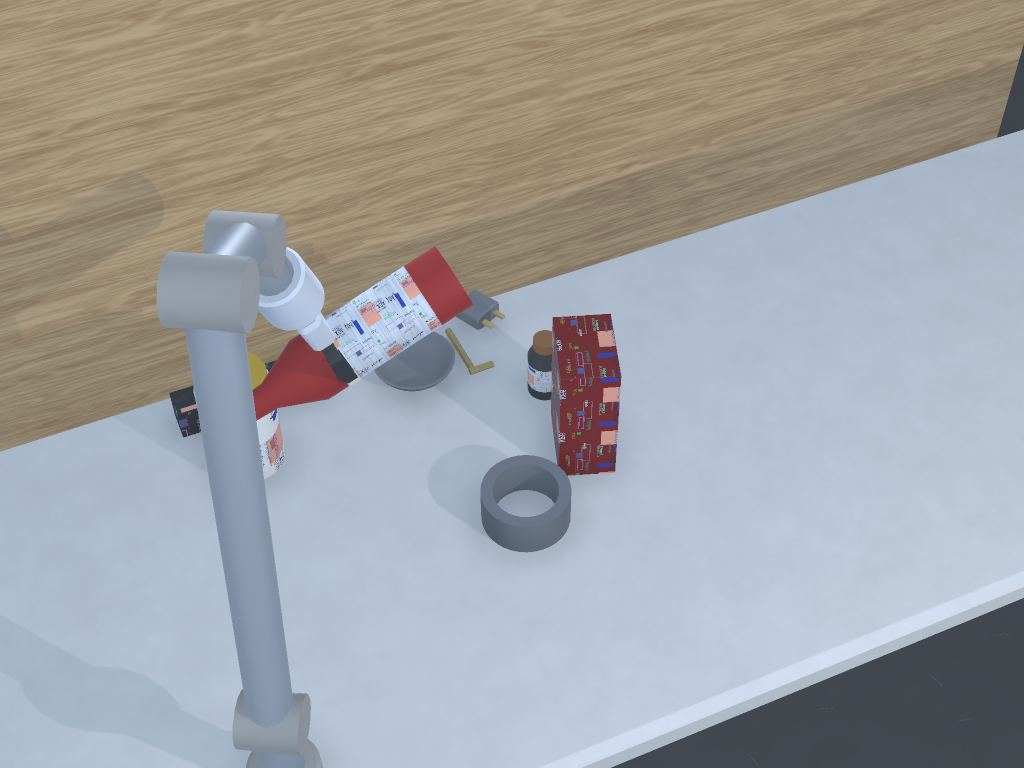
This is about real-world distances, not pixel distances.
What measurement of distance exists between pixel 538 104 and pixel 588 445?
70.7cm

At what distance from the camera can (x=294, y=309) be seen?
1.474m

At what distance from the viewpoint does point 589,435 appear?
5.806 feet

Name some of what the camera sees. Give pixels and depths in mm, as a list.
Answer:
- charger (481, 311): 1972 mm

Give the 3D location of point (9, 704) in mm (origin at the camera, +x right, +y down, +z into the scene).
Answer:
(-531, 339, 1623)

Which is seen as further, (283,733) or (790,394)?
(790,394)

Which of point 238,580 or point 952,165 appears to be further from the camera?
point 952,165

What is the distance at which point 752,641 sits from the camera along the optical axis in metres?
1.667

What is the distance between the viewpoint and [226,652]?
65.50 inches

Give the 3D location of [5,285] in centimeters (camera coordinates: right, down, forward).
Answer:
(-69.9, -13.6, 211.9)

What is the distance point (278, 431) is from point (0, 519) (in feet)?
1.109

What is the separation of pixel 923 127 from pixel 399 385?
1253 mm

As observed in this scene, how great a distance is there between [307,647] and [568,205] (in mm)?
1033

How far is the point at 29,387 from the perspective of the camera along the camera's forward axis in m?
2.266

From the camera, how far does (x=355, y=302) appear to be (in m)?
1.635

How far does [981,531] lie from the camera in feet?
5.783

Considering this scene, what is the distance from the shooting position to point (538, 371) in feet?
6.122

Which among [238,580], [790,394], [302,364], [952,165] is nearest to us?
[238,580]
